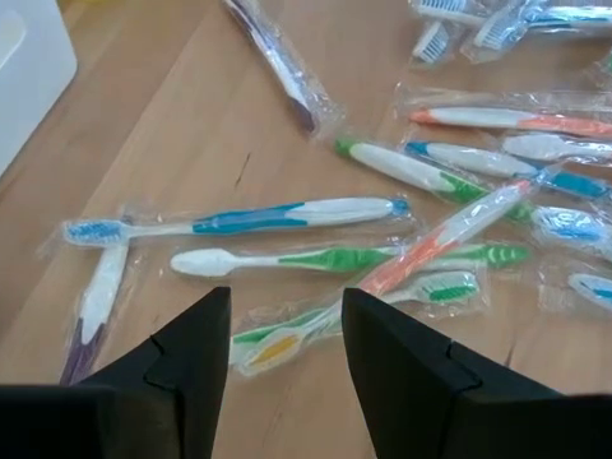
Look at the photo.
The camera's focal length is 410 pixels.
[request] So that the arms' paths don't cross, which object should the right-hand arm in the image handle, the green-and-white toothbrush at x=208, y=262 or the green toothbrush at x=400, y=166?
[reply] The green toothbrush
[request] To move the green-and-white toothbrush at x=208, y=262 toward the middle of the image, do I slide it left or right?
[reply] Right
